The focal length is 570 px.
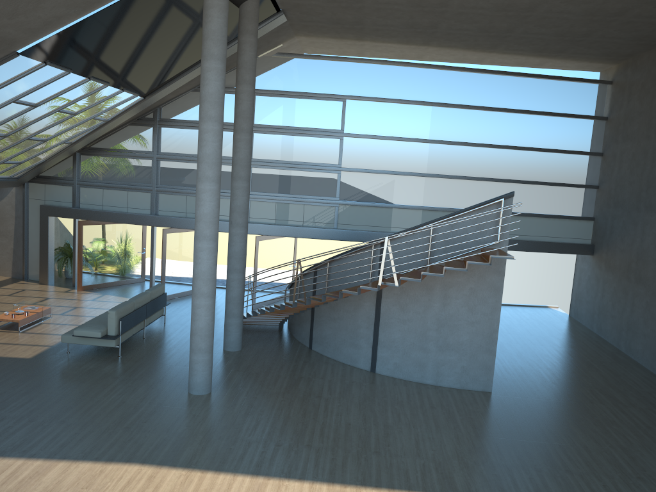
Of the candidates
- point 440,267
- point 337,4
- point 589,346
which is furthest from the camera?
point 589,346

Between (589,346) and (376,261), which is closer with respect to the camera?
(376,261)

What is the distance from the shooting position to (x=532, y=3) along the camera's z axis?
1058 cm

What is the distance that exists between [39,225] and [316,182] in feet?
27.0

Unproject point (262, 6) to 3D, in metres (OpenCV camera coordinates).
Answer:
(-1.30, -4.78, 11.32)

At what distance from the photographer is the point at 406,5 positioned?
11233 millimetres

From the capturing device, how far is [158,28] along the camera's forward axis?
1016 cm

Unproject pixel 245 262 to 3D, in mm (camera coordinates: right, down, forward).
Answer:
(-1675, 330, 11468)

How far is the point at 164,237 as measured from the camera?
49.5 ft

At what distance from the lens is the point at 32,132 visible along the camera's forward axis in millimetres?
12616

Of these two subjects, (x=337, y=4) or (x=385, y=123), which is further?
(x=385, y=123)

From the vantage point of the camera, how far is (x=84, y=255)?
621 inches

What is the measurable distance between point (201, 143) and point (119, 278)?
31.0 feet

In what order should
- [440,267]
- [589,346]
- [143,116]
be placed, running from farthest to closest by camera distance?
[143,116] > [589,346] > [440,267]

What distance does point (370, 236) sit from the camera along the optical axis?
15.0m

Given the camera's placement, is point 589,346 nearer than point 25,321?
No

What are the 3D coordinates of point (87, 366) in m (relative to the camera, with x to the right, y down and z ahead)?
(-4.32, 2.16, 10.21)

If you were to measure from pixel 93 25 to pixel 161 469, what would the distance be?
6.73 meters

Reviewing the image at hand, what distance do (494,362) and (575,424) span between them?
5.45 ft

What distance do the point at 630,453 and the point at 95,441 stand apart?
24.7 ft

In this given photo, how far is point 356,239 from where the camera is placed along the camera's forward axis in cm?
1502

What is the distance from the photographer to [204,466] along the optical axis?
23.3 ft

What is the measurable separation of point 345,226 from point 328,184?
1199mm
